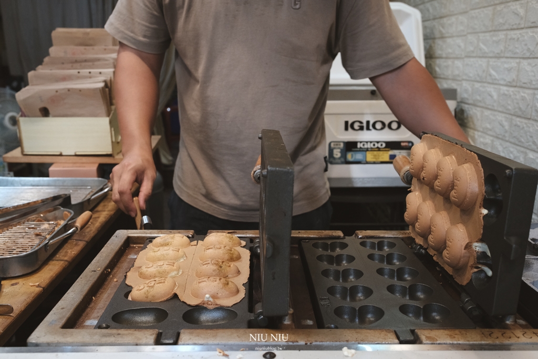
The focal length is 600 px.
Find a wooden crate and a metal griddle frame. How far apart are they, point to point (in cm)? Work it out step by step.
Wooden crate: at (70, 135), depth ≈ 159.5 cm
Metal griddle frame: at (274, 225), depth ≈ 72.5 cm
Difference in the image plane ≈ 56.0 cm
Depth difference = 159.5 - 72.5 = 87.0 cm
Straight-line distance = √(difference in the image plane² + depth difference²) = √(56.0² + 87.0²) = 103.5 cm
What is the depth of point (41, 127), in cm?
159.0
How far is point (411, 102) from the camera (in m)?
1.124
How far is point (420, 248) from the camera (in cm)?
92.6
